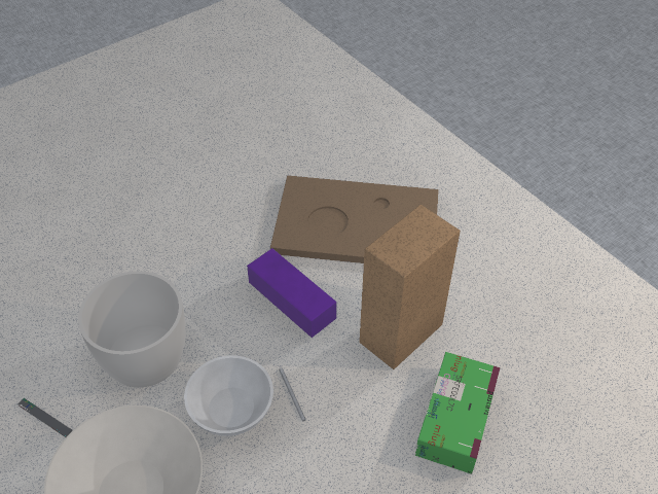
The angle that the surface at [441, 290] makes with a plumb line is 0°.
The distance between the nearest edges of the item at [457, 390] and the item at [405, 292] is 3.7 centimetres.
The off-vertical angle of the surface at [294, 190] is 90°.
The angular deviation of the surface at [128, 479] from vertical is 90°.
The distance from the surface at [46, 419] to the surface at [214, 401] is 17.6 centimetres.
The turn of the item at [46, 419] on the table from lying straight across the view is 32°.
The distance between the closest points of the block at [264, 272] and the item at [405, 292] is 4.2 centimetres.
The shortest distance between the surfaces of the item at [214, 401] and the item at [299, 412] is 2.7 centimetres.
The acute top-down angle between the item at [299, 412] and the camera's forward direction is 23°.
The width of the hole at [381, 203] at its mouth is 2.1 centimetres.
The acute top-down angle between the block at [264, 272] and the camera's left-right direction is 46°.
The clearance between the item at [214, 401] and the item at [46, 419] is 12.3 centimetres.
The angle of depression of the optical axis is 49°.
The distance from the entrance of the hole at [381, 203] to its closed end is 0.4 centimetres.
